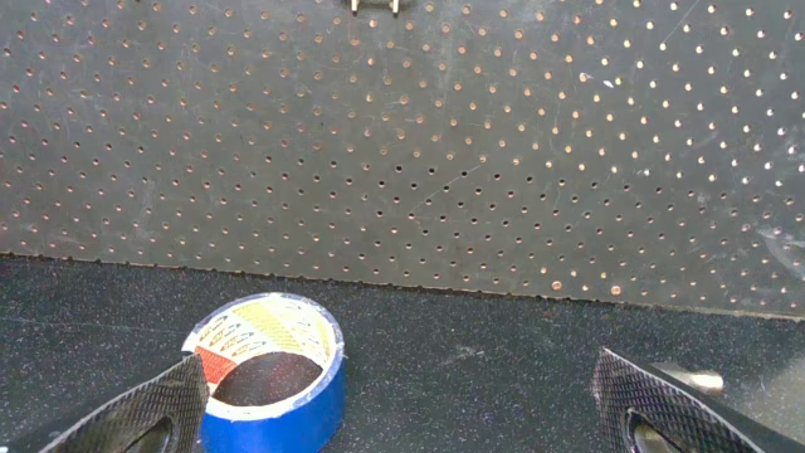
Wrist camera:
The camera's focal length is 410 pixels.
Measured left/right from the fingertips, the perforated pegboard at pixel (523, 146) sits 8.9 centimeters right.
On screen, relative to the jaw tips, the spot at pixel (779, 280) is higher.
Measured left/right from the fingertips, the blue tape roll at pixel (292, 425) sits 5.5 centimeters left.
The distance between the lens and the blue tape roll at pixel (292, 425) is 20.6 centimeters.
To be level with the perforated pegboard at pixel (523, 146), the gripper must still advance 23.2 centimeters.
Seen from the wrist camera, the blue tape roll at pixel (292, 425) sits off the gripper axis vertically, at 11.0 centimeters down.
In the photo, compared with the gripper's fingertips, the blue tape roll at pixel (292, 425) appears lower.
